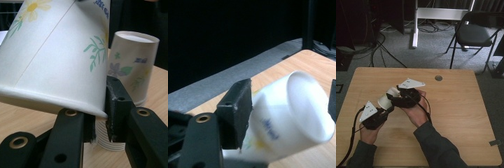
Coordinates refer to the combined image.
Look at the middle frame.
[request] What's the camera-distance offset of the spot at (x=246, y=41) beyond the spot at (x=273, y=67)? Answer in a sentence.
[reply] Subtracting the depth of the spot at (x=273, y=67) from that of the spot at (x=246, y=41) gives 2.6 ft.
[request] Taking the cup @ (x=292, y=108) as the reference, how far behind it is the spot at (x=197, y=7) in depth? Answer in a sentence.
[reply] Measured from the camera, the spot at (x=197, y=7) sits behind the cup @ (x=292, y=108) by 3.0 ft.
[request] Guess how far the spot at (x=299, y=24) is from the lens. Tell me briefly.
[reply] The spot at (x=299, y=24) sits 4.7 ft from the camera.
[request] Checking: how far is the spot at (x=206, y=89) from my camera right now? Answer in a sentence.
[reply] By my estimate, the spot at (x=206, y=89) is 4.4 ft from the camera.
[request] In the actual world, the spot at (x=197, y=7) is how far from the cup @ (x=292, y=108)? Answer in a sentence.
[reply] The distance separating the spot at (x=197, y=7) and the cup @ (x=292, y=108) is roughly 3.6 ft.
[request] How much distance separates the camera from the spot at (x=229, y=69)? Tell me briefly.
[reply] The camera depth at the spot at (x=229, y=69) is 4.9 ft.
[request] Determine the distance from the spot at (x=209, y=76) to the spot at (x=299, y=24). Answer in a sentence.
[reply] As the crow flies, the spot at (x=209, y=76) to the spot at (x=299, y=24) is 3.2 ft.
